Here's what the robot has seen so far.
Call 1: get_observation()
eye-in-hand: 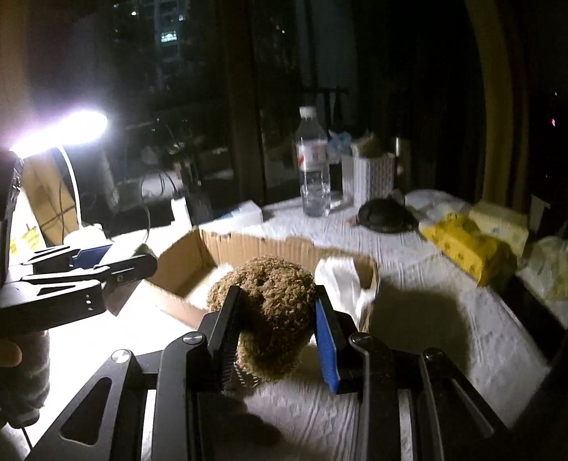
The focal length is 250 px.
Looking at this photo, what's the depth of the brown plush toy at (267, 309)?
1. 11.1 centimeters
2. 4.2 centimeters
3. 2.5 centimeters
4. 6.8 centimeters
1
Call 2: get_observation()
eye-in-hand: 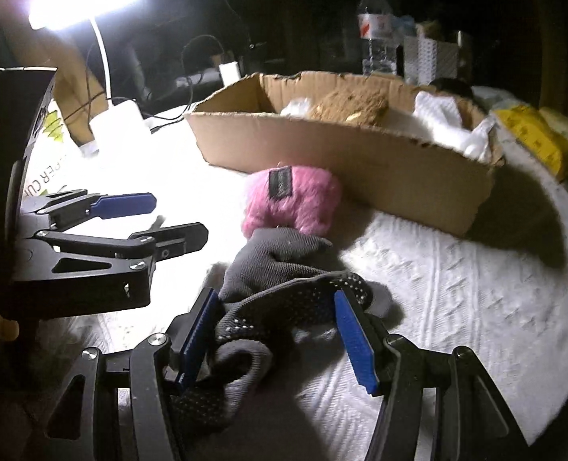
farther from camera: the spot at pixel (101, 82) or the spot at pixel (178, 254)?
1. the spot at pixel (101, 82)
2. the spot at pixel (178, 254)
1
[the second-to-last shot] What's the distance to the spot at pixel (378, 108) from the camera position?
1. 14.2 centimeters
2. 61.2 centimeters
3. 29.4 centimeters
2
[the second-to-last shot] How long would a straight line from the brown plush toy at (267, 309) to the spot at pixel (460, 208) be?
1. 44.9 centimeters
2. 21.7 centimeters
1
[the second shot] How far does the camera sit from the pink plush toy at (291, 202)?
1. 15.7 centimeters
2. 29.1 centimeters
1
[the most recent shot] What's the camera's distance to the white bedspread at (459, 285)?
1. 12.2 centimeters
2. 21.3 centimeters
1
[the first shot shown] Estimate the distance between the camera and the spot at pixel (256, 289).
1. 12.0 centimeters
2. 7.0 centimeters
1
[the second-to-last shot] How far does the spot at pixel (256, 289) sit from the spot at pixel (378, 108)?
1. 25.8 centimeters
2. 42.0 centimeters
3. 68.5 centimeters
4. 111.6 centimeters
3
